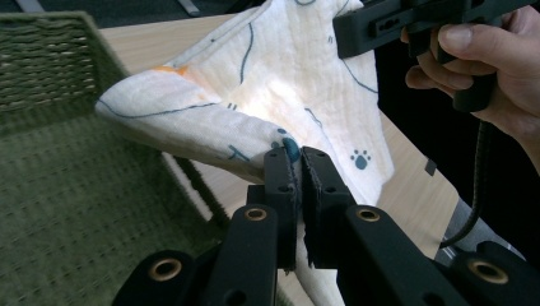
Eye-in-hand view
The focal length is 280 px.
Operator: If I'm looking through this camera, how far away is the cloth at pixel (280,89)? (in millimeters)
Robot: 165 millimeters.
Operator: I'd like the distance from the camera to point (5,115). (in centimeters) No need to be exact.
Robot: 29 centimeters.
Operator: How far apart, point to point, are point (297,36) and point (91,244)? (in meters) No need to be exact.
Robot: 0.27 meters.
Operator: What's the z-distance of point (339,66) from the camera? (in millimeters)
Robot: 171 millimeters.
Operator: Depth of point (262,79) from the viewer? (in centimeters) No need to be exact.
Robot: 16 centimeters.
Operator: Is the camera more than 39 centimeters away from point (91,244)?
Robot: No.
